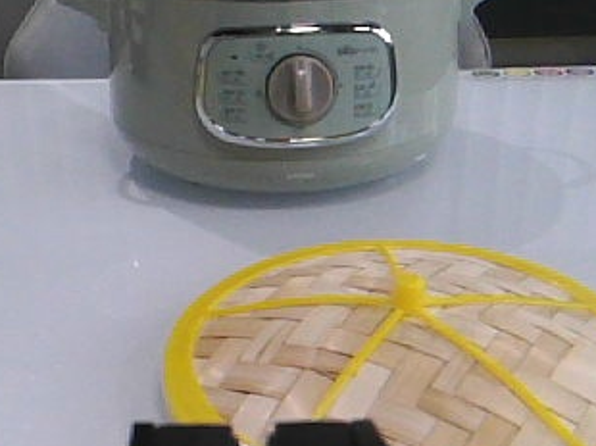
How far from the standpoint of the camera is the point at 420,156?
24.99 inches

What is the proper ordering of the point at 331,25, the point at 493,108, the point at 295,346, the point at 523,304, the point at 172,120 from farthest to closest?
the point at 493,108
the point at 172,120
the point at 331,25
the point at 523,304
the point at 295,346

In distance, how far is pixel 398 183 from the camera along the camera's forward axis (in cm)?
65.5

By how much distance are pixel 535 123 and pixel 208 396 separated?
0.458m

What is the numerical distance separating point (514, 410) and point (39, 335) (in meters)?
0.239

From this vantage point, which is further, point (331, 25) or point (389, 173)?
point (389, 173)

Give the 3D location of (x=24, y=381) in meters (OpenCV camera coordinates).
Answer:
(-0.129, 0.075, 0.440)

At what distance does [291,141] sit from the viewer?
0.572 metres

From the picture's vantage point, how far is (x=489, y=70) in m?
0.894

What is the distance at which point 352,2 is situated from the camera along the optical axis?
55.8 cm

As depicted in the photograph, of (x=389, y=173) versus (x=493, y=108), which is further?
(x=493, y=108)

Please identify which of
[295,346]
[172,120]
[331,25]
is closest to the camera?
[295,346]

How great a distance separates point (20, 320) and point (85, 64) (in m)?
0.516

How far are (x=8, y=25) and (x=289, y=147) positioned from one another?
97.8 cm

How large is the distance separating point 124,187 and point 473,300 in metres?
0.296

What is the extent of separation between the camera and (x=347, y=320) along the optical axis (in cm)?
42.1

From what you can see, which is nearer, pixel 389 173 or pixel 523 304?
pixel 523 304

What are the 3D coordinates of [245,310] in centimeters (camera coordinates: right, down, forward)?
(-2.5, 4.1, 44.7)

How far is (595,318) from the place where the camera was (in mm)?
452

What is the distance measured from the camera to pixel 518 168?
68.1cm

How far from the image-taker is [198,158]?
59.5cm

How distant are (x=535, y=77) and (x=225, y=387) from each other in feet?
1.878

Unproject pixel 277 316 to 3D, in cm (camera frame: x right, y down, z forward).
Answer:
(-0.9, 4.3, 43.3)
